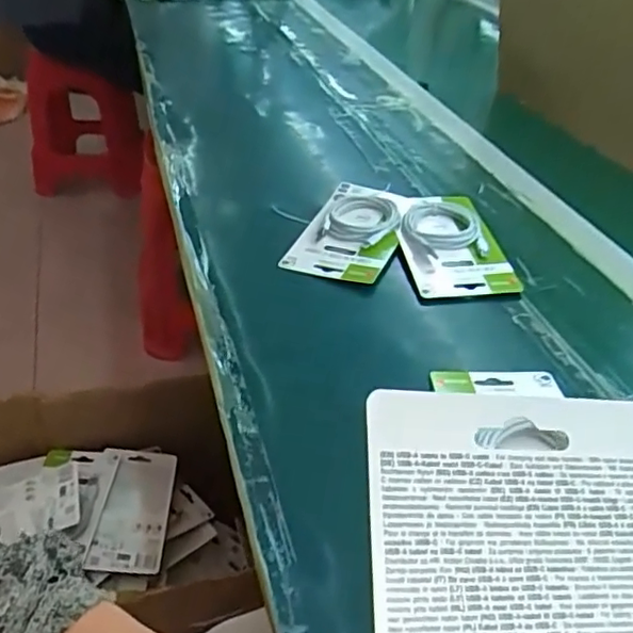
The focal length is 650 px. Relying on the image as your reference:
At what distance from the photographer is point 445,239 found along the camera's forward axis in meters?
0.662

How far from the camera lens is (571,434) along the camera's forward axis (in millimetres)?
206

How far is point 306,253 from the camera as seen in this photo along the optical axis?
66.4cm

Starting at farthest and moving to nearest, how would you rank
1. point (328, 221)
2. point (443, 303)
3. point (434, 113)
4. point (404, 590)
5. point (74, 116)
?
point (74, 116) → point (434, 113) → point (328, 221) → point (443, 303) → point (404, 590)

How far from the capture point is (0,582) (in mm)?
276

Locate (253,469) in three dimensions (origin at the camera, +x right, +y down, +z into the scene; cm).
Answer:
(-4.3, 10.4, 44.2)

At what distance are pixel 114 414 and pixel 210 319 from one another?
0.396m

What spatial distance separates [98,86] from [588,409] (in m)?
2.321

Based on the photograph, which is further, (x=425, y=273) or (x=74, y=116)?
(x=74, y=116)

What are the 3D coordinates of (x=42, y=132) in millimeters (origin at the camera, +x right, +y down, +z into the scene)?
(-1052, -704, 2485)

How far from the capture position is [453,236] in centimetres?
66.1

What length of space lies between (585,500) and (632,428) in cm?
3.1

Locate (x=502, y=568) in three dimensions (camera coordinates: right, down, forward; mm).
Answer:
(54, 73, 188)

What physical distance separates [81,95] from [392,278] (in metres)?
2.103

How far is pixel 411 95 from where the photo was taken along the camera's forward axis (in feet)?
3.684

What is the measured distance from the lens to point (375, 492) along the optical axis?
0.189m

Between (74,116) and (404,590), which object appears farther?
(74,116)

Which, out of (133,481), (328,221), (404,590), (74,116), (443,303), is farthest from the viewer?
(74,116)

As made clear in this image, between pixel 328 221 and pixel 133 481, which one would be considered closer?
pixel 328 221

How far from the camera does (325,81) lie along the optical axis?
3.541 feet

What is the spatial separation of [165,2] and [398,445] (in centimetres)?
165.5

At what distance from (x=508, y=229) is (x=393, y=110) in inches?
15.54

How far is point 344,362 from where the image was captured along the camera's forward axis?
63.2cm
